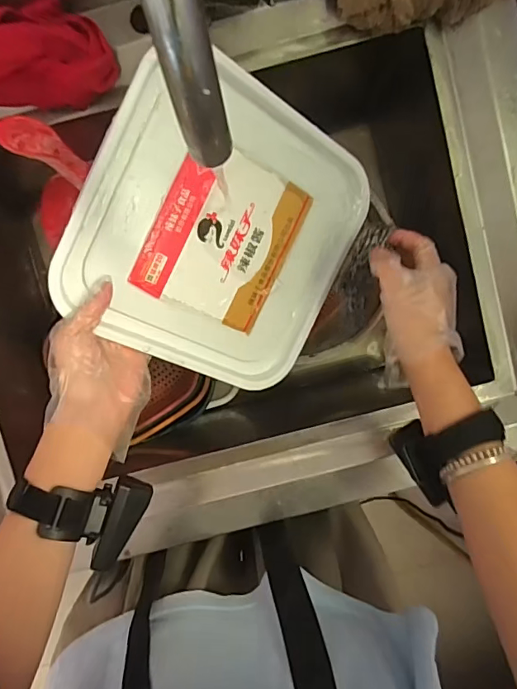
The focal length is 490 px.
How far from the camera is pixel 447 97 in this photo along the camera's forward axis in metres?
0.494

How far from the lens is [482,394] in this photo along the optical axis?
0.530 metres

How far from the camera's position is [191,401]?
650 mm

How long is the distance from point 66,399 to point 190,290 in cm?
14.1

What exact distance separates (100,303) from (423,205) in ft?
1.533

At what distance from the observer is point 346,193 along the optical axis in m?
0.480

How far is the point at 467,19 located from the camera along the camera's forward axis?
0.474m

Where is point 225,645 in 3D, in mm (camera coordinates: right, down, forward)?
(-27, 247, 402)

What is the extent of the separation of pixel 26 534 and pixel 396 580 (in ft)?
1.596

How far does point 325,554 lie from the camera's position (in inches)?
21.00

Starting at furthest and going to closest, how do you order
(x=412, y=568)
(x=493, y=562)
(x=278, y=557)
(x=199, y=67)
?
1. (x=412, y=568)
2. (x=278, y=557)
3. (x=493, y=562)
4. (x=199, y=67)

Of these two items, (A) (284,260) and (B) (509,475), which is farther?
(A) (284,260)

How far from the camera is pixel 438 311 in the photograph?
38.5 cm

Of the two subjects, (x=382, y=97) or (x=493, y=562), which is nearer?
(x=493, y=562)

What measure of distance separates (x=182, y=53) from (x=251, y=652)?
417 millimetres

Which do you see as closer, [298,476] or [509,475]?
[509,475]

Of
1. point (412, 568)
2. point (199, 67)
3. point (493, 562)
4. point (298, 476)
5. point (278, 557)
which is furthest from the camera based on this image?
point (412, 568)

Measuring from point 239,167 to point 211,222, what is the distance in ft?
0.176

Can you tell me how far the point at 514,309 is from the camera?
50.8 centimetres

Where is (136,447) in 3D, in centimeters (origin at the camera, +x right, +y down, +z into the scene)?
(-16.6, 14.0, 66.4)

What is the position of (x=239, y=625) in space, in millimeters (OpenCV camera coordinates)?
(-17, 243, 422)

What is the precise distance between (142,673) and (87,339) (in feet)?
0.859

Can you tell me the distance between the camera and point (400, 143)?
674 millimetres
